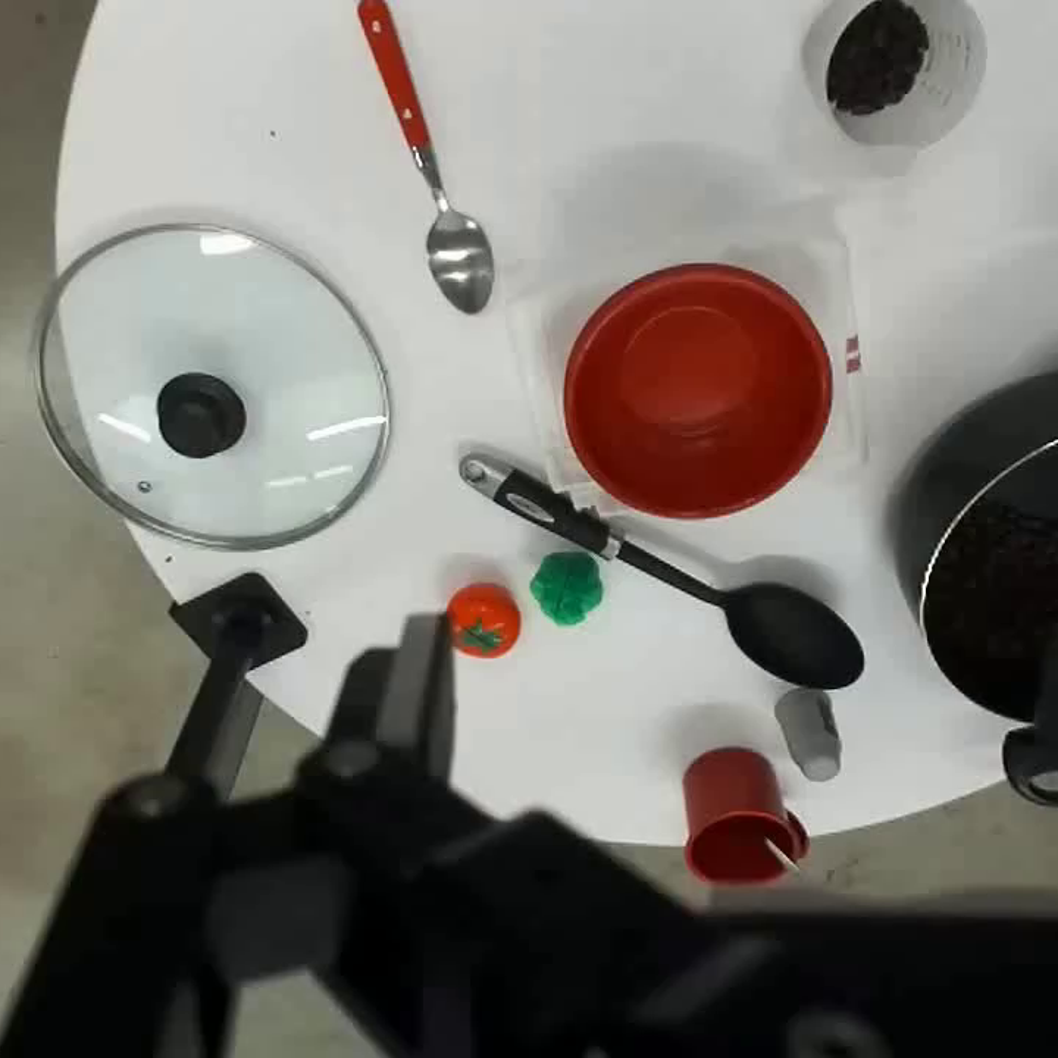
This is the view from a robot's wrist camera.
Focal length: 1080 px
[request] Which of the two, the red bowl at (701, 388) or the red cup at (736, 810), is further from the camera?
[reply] The red cup is further away.
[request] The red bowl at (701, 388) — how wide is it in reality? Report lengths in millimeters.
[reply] About 164 millimeters.
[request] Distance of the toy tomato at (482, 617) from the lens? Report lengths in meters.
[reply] Looks like 0.801 meters.
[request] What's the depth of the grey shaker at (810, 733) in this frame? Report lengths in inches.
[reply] Maybe 33.0 inches.
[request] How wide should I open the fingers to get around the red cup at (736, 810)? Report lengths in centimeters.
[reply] Something like 8.3 centimeters.
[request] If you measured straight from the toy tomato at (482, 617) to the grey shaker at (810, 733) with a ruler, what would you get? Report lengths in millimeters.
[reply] roughly 273 millimeters
